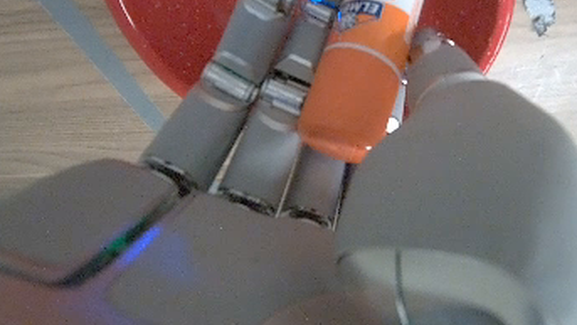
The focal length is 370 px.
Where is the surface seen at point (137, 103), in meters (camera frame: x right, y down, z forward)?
(-0.104, -0.041, 0.298)

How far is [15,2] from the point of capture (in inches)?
9.55

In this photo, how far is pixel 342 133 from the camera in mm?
99

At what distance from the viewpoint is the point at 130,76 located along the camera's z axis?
0.276m

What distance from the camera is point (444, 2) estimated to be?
0.167 meters

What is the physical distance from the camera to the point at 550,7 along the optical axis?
0.574 feet

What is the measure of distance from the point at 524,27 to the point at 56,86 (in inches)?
12.19

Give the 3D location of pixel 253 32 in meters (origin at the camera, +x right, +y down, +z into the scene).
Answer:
(-0.009, -0.034, 0.108)

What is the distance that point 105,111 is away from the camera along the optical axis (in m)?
0.312

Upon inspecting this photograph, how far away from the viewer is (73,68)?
27.8cm

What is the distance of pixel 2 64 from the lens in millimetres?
286

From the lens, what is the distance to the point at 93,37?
0.254m

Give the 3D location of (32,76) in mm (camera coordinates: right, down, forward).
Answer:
(-164, -55, 291)

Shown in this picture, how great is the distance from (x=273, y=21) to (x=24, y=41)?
0.220 m

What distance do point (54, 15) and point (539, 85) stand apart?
0.300 m
